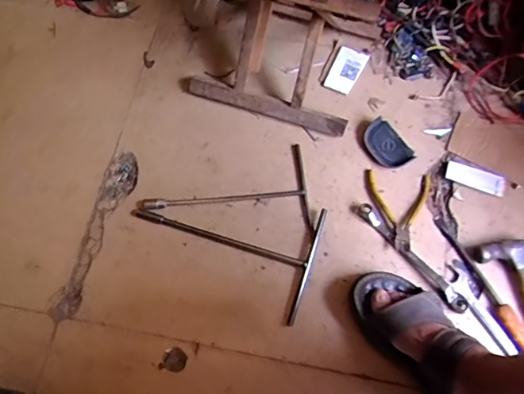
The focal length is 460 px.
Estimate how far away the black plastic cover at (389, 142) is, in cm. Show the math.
Edge pixels: (369, 123), (405, 164)
Real size ≈ 9.7 cm
Size in the image = sqrt((405 - 369)^2 + (164 - 123)^2) = 55 px
Distance from the camera = focal length * real size / size in the image = 460 * 9.7 / 55 = 81.1 cm
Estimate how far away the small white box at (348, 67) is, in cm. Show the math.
Edge pixels: (355, 50), (335, 91)
Real size ≈ 8.7 cm
Size in the image = sqrt((355 - 335)^2 + (91 - 50)^2) = 46 px
Distance from the camera = focal length * real size / size in the image = 460 * 8.7 / 46 = 87.0 cm
